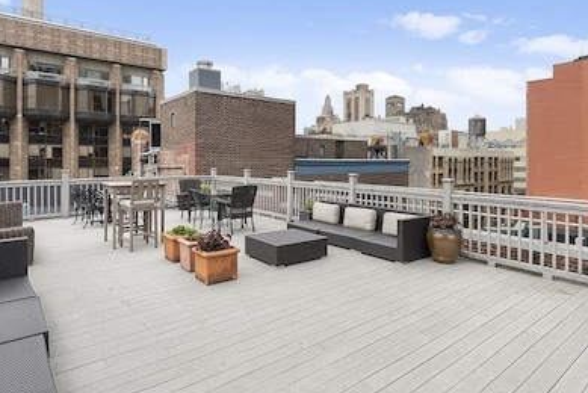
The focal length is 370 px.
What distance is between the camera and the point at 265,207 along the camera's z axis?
9936mm

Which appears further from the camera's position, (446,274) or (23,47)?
(23,47)

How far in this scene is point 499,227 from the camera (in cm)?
501

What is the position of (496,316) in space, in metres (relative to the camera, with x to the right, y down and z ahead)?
(1.96, 1.14, 3.64)

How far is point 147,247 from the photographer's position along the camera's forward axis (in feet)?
22.0

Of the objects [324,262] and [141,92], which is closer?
[324,262]

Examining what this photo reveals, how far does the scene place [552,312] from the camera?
3716 mm

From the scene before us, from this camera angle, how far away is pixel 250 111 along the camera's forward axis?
14938mm

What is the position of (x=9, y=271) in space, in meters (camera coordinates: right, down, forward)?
(-2.76, 0.70, 3.89)

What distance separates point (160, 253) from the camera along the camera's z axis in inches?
246

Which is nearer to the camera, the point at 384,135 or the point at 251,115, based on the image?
the point at 251,115

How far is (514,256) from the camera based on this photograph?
515 cm

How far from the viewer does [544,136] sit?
32639mm

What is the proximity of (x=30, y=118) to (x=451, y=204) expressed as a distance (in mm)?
33383

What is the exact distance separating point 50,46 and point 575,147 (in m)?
44.2

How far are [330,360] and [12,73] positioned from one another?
3452cm

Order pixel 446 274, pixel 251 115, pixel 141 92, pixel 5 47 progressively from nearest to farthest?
pixel 446 274
pixel 251 115
pixel 5 47
pixel 141 92

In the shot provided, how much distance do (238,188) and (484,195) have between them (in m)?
4.36

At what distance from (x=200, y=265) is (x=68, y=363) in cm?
186

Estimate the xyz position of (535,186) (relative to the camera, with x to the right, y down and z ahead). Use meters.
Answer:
(22.58, -1.03, 33.70)

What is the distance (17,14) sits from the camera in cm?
2831

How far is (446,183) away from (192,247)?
3.87 meters

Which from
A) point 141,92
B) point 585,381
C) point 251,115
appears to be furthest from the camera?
point 141,92
